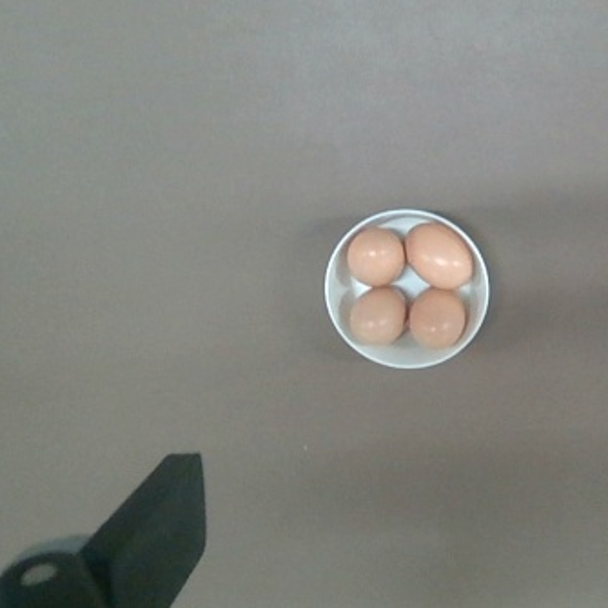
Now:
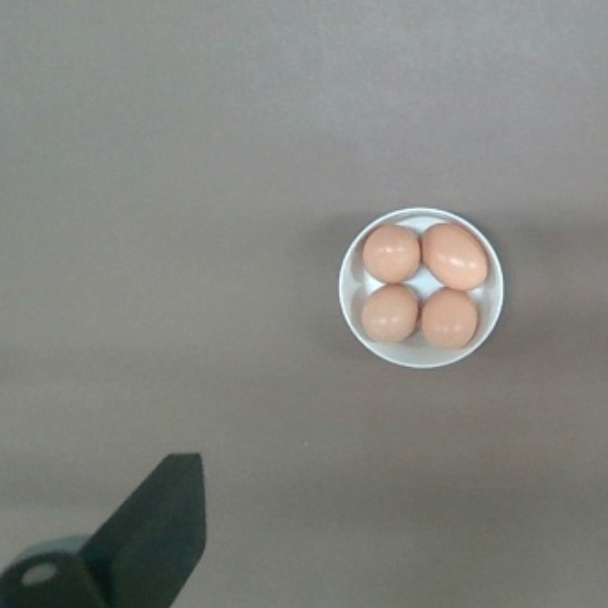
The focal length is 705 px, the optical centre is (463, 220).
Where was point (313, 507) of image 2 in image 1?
[316, 509]
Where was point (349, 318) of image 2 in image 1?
[337, 323]
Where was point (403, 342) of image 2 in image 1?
[393, 343]
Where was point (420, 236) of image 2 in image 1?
[403, 238]
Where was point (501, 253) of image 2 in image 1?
[486, 249]
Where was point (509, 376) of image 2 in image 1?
[502, 371]
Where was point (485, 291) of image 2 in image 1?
[472, 288]
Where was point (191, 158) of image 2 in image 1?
[172, 173]
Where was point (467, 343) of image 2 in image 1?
[456, 341]
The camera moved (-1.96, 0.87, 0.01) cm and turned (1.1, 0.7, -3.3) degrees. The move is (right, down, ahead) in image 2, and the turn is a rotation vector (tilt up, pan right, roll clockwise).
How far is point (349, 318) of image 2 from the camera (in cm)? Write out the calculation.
Same point in image 1: (337, 323)
Lens distortion: small
With the camera's turn undone = (337, 323) rotated by (-1.1, -0.7, 3.3) degrees = (322, 329)
Disparity in x = 322 - 349 = -27 px
Pixels from centre = 322 - 463 = -141 px
Depth = (focal length * move right - pixels from centre * move ahead) / disparity = (705 * (-1.96) - (-141) * 0.01) / (-27) = (-1381.8 - (-1.41)) / (-27) = -1380.39 / (-27) = 51.1 cm
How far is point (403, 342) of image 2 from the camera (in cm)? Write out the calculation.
Same point in image 1: (393, 343)
Lens distortion: small
With the camera's turn undone = (393, 343) rotated by (-1.1, -0.7, 3.3) degrees = (377, 353)
Disparity in x = 377 - 403 = -26 px
Pixels from centre = 377 - 463 = -86 px
Depth = (focal length * move right - pixels from centre * move ahead) / disparity = (705 * (-1.96) - (-86) * 0.01) / (-26) = (-1381.8 - (-0.86)) / (-26) = -1380.94 / (-26) = 53.1 cm
